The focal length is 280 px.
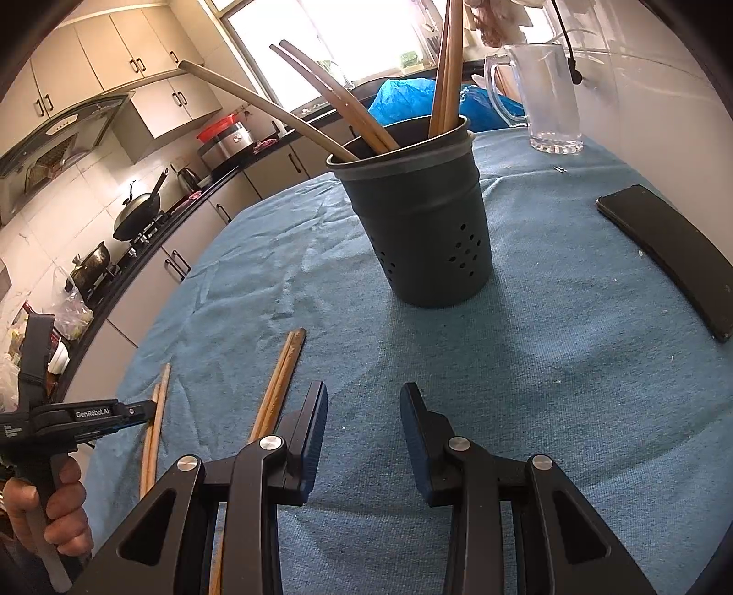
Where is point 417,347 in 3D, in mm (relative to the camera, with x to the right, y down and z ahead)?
(32, 18, 159)

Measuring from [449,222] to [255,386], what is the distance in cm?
16.7

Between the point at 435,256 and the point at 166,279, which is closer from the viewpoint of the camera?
the point at 435,256

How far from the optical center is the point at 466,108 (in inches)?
15.46

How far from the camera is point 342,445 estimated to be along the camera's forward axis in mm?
136

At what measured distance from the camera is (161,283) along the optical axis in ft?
3.04

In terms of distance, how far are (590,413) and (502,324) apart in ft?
0.23

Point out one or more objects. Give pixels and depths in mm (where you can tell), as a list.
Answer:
- black phone (674, 252)
- dark grey utensil holder (426, 220): 127 mm
- glass pitcher (545, 96)

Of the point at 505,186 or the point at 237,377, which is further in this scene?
the point at 505,186

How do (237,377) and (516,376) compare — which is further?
(237,377)

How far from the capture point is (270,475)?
0.07 meters

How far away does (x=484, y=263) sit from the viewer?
0.515 feet

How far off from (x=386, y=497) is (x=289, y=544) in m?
0.06

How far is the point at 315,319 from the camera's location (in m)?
0.21

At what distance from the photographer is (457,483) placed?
0.211 ft

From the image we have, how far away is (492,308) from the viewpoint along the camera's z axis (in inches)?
6.05

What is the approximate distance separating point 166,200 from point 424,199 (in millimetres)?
1989

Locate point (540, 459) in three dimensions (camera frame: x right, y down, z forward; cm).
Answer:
(5.4, 4.3, 6.4)
